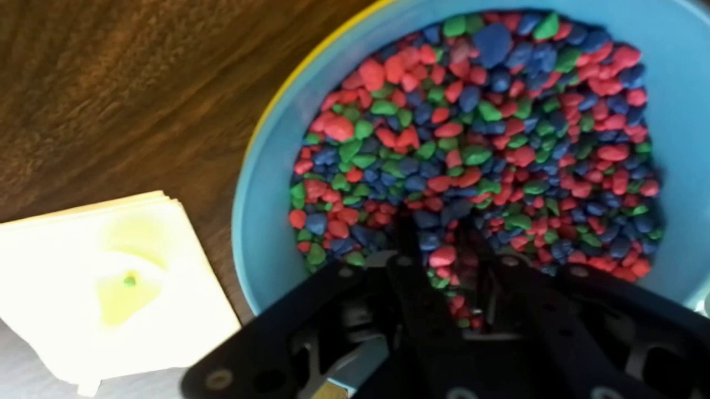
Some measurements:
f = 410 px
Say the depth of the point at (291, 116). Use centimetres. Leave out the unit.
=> 11.9
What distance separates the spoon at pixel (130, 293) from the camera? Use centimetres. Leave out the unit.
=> 22.6
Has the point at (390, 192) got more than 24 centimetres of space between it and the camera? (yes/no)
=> No.
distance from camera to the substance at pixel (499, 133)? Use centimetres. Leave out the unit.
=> 14.6
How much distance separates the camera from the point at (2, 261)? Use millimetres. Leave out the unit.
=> 214
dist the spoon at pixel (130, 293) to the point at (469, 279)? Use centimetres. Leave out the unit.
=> 18.5
